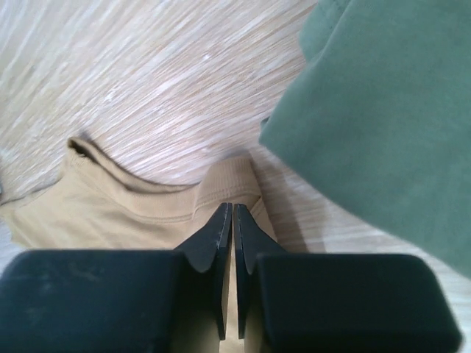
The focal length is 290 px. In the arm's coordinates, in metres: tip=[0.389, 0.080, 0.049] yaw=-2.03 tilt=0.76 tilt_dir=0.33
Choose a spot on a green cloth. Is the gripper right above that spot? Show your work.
Green cloth: pixel (372, 123)
Spot straight below the gripper: (254, 194)
Error right in the picture ≈ 0.060 m
Error up in the picture ≈ 0.053 m
Picture right, in the arm's axes = (cos(yaw), sin(yaw)) = (cos(-2.03), sin(-2.03)) = (-0.443, -0.896)
Picture up, in the arm's axes = (-sin(yaw), cos(yaw)) = (0.896, -0.443)
Move = error right × picture right + error up × picture up = 0.060 × (-0.443, -0.896) + 0.053 × (0.896, -0.443) = (0.021, -0.077) m
Goal = tip + move = (0.389, 0.080) + (0.021, -0.077) = (0.410, 0.003) m
Length of the move = √(0.021² + (-0.077)²) = 0.080 m
Lined up (within 0.02 m)? 0.080 ≥ 0.02, so no
